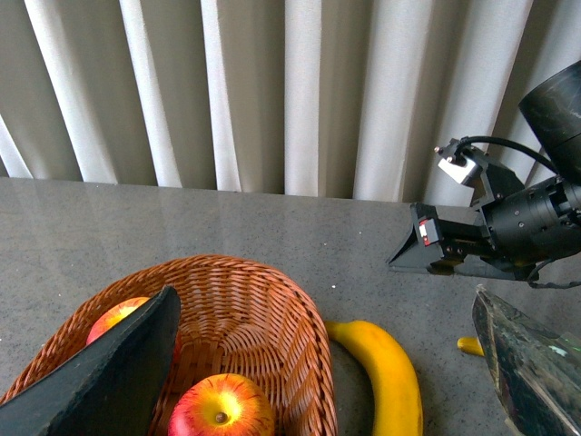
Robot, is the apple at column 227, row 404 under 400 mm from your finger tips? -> yes
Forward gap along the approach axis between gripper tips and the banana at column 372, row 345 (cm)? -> Moving straight along its axis, the tool tip reaches the level of the banana at column 372, row 345 after 16.5 cm.
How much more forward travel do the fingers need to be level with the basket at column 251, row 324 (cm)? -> To be level with the basket at column 251, row 324, the gripper must still advance 20.6 cm.
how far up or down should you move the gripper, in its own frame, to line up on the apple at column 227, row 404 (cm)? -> The TCP, moving up or down in the tool frame to center on the apple at column 227, row 404, needs to go 16.1 cm down.
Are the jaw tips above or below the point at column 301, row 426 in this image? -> The jaw tips appear above the point at column 301, row 426 in the image.
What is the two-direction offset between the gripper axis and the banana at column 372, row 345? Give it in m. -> To line the gripper up with the banana at column 372, row 345 in its own frame, it should move 0.071 m right and 0.206 m down.
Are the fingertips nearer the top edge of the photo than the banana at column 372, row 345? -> Yes.
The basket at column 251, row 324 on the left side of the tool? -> yes
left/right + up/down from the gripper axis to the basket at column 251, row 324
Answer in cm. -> The alignment correction needed for the basket at column 251, row 324 in the tool frame is 5.0 cm left and 22.0 cm down.
